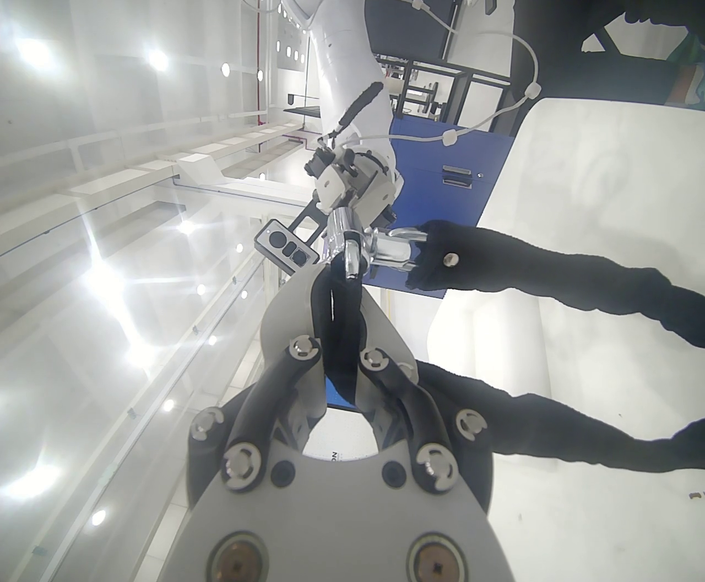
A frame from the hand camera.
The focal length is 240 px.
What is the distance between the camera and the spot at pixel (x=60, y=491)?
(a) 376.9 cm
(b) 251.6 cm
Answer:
b
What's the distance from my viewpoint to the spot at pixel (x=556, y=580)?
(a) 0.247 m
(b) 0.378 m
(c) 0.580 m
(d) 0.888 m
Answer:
a
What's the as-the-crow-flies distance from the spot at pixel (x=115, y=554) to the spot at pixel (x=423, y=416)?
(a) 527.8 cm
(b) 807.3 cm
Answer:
a
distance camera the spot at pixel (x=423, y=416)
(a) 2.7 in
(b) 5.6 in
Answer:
a
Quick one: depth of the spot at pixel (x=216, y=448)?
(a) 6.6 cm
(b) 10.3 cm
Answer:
a
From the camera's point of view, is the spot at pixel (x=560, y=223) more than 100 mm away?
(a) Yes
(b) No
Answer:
a
